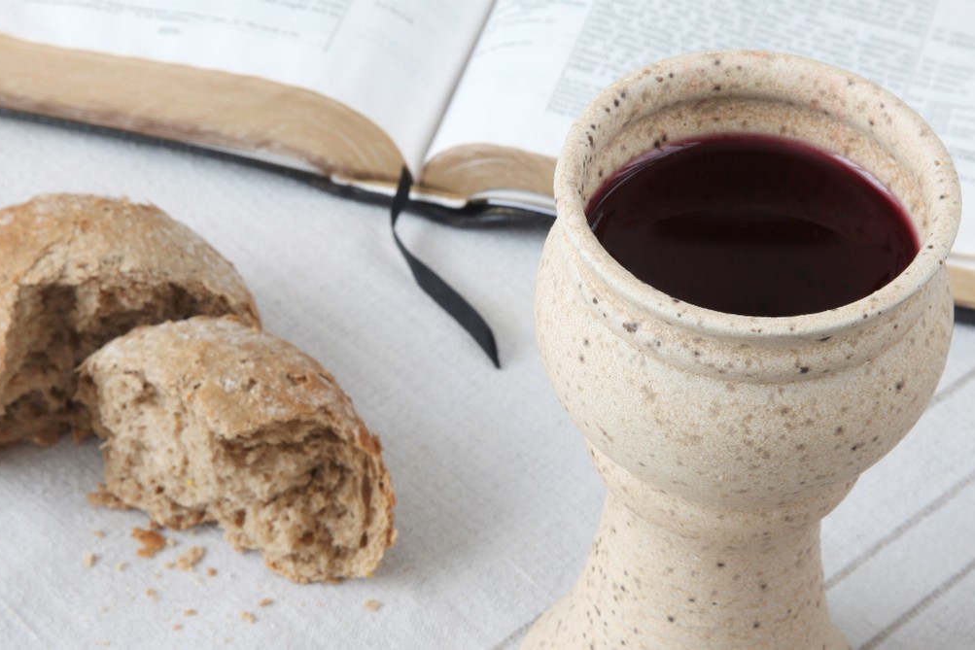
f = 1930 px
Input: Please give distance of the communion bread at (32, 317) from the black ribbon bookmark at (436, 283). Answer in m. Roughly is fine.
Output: Roughly 0.12 meters
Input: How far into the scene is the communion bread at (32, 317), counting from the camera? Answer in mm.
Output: Roughly 491 millimeters
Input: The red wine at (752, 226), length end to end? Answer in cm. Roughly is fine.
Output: Roughly 6 centimeters
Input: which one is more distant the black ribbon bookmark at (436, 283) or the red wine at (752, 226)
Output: The black ribbon bookmark
